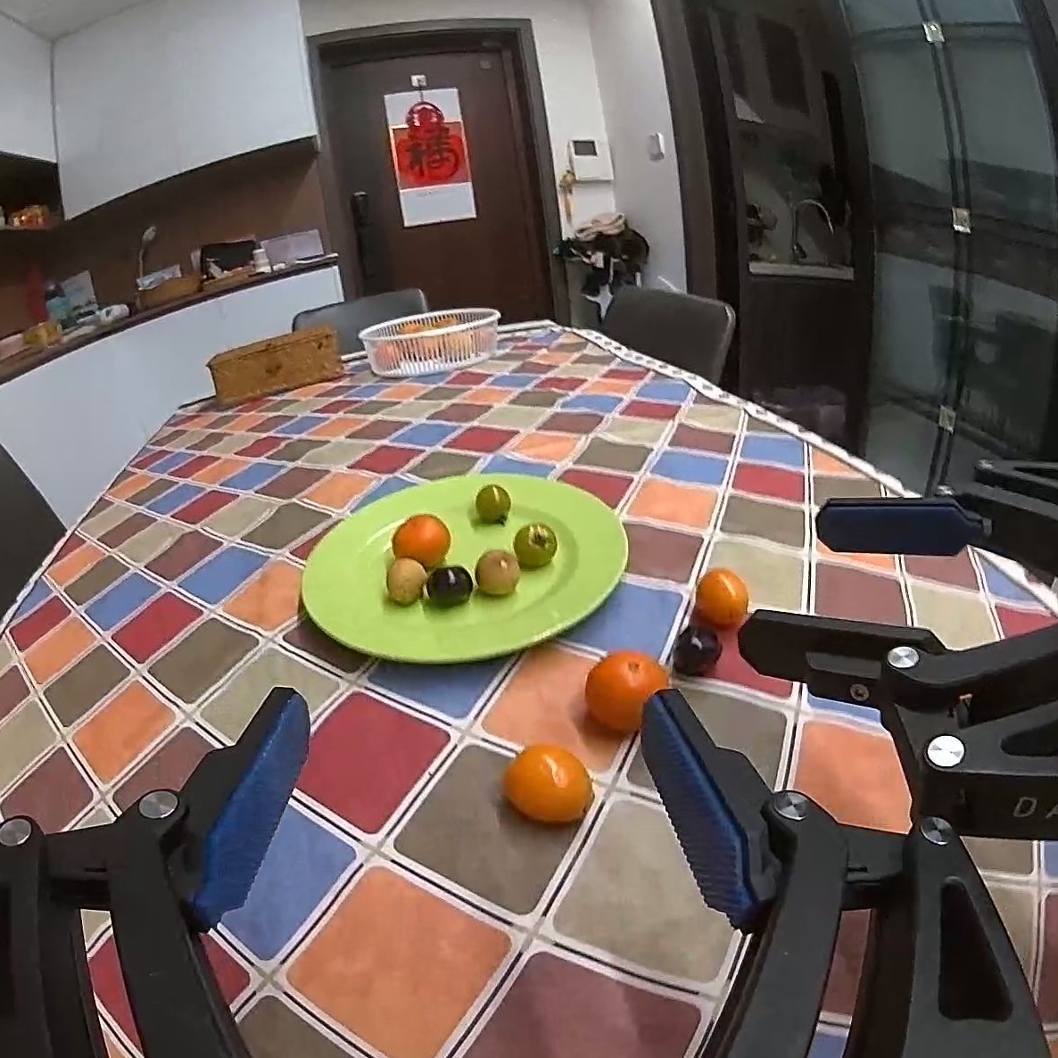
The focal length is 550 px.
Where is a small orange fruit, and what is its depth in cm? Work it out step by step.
Pixel: (622, 681)
Edge pixels: (598, 722), (646, 655)
Size in the image = √((646 − 598)² + (722 − 655)²) = 82 px
Actual size ≈ 3.8 cm
Depth = focal length × actual size / size in the image = 550 × 3.8 / 82 = 25.5 cm
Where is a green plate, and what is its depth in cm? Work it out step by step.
Pixel: (344, 576)
Edge pixels: (302, 601), (626, 536)
Size in the image = √((626 − 302)² + (601 − 536)²) = 330 px
Actual size ≈ 21.9 cm
Depth = focal length × actual size / size in the image = 550 × 21.9 / 330 = 36.5 cm
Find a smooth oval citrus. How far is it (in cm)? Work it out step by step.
Pixel: (424, 540)
Edge pixels: (396, 530), (448, 548)
Size in the image = √((448 − 396)² + (548 − 530)²) = 55 px
Actual size ≈ 3.7 cm
Depth = focal length × actual size / size in the image = 550 × 3.7 / 55 = 37.0 cm
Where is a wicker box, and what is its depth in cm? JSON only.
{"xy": [294, 359], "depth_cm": 95.9}
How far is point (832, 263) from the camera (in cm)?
229.9
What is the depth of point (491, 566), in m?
0.337
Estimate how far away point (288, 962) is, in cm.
16.5
